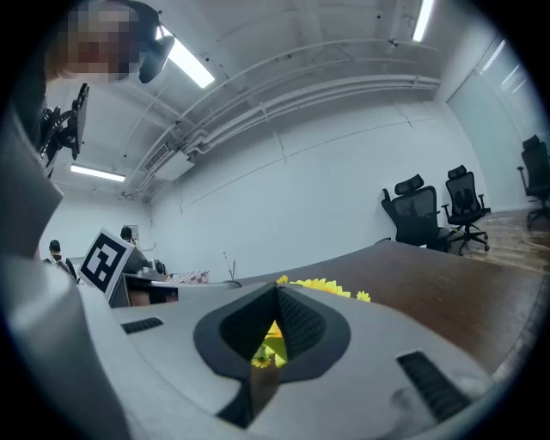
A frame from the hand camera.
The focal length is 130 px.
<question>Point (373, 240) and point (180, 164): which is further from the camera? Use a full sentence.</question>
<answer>Ranking point (373, 240) and point (180, 164) by depth, the farther comes out as point (180, 164).</answer>
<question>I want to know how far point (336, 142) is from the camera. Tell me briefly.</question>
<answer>Along the camera's viewing axis, point (336, 142) is 172 centimeters out.</answer>
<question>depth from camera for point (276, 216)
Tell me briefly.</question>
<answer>Judging by eye, point (276, 216) is 196 centimeters from the camera.</answer>
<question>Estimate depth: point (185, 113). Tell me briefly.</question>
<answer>The camera sees point (185, 113) at a depth of 129 centimeters.</answer>
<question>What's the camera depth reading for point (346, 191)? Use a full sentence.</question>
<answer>Relative to the camera, point (346, 191) sits at a depth of 167 centimeters.</answer>
